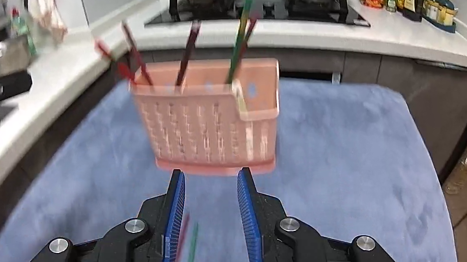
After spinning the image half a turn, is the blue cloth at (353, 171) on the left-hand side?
yes

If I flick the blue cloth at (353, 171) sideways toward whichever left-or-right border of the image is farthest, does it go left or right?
left

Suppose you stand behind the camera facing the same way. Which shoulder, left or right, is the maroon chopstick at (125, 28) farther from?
right

